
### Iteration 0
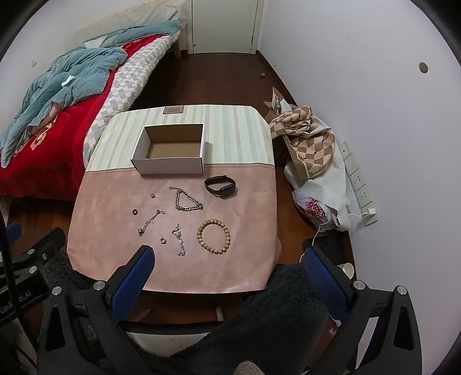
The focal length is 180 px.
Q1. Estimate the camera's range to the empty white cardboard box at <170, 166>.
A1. Looks like 42.7 cm.

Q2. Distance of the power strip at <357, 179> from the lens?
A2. Roughly 72.1 cm from the viewpoint.

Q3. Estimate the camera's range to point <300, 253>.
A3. About 82.9 cm.


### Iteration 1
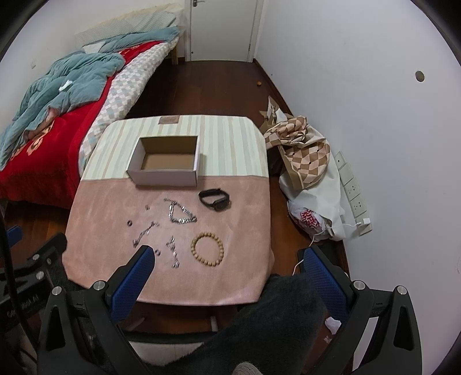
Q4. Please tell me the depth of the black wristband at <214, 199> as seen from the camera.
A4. About 45.6 cm.

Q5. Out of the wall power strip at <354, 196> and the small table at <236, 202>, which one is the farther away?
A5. That would be the wall power strip.

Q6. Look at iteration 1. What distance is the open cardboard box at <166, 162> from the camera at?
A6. Maybe 49.5 cm.

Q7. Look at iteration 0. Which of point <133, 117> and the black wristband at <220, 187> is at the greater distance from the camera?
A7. The farther one is point <133, 117>.

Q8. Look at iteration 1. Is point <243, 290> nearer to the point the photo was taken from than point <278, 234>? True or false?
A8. True.

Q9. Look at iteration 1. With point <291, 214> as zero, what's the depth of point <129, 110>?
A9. -20.0 cm.

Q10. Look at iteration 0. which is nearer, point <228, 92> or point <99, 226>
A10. point <99, 226>

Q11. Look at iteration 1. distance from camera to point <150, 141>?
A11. Somewhere near 46.5 cm.

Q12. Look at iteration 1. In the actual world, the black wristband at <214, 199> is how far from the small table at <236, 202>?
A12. Roughly 5.7 cm.

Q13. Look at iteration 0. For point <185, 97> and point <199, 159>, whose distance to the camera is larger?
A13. Point <185, 97>, by depth.

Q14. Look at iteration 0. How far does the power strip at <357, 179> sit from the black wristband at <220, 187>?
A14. It's about 72.0 cm.

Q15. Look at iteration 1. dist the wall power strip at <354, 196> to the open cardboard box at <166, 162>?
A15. The distance is about 84.9 cm.

